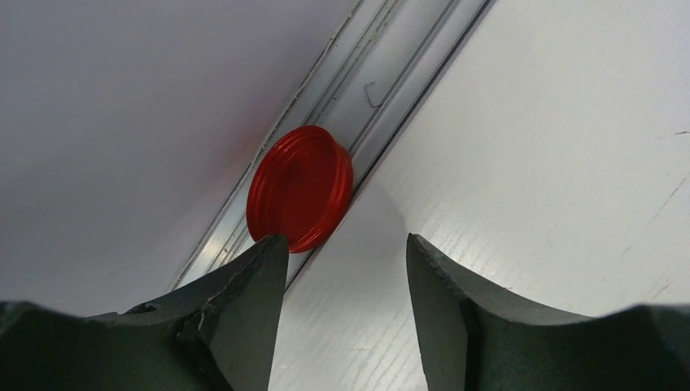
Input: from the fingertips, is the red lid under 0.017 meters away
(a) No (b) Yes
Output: (a) No
